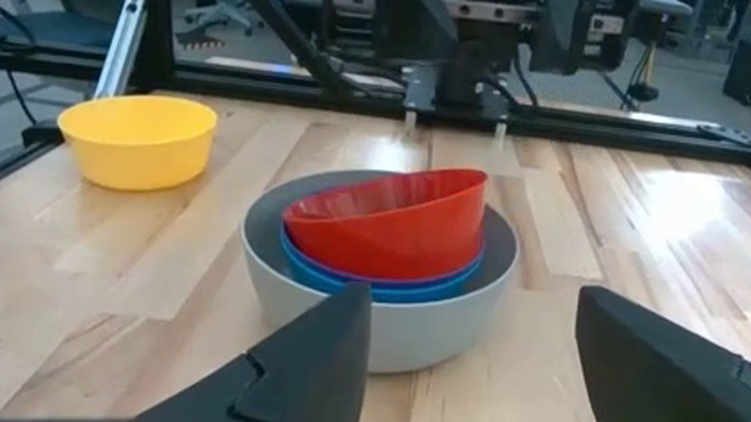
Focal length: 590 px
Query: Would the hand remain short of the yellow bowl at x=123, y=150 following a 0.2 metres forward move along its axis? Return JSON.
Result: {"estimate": true}
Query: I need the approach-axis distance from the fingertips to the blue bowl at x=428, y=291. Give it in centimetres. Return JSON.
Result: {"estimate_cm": 15.9}
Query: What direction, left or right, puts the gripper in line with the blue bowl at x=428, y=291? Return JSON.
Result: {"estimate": "left"}
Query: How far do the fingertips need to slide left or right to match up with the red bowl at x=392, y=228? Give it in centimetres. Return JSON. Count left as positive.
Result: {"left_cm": 2.9}
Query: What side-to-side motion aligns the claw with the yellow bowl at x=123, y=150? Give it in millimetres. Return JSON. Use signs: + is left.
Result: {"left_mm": 240}
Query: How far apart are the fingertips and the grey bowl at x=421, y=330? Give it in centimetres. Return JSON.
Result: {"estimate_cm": 17.9}
